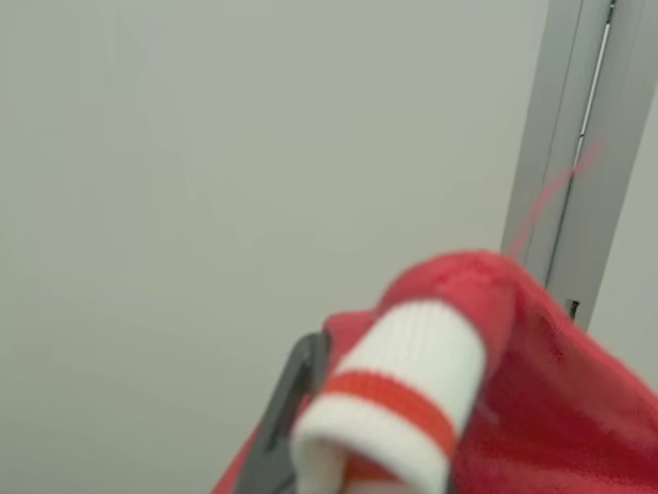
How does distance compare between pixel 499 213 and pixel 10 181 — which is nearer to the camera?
pixel 499 213

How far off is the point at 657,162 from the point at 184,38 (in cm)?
33.7

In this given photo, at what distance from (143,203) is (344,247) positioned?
6.87 inches

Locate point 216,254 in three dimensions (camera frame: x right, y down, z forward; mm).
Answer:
(-89, 6, 529)

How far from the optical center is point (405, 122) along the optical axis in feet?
1.485

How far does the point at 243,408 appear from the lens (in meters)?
0.553

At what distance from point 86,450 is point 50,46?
36.9 cm

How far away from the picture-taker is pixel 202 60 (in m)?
0.499

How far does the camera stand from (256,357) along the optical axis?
1.760ft

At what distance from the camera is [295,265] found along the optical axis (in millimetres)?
505

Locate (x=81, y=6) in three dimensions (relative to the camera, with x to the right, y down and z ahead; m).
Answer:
(-0.189, -0.184, 0.528)

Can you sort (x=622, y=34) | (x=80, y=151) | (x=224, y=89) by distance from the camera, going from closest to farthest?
(x=622, y=34) < (x=224, y=89) < (x=80, y=151)

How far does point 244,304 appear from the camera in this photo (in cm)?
52.9

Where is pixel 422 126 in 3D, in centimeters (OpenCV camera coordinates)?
(6.3, -8.1, 44.9)

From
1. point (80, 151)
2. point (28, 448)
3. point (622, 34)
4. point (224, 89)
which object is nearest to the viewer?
point (622, 34)

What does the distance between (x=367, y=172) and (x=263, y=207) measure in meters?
0.087

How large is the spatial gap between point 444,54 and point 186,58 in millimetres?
192

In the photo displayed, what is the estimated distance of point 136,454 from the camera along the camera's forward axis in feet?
2.012

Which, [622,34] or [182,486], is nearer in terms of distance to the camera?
[622,34]

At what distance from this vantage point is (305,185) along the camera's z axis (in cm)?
48.9

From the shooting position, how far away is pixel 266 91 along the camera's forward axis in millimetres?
485

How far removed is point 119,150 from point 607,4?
0.369 meters

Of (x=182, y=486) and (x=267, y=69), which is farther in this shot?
(x=182, y=486)
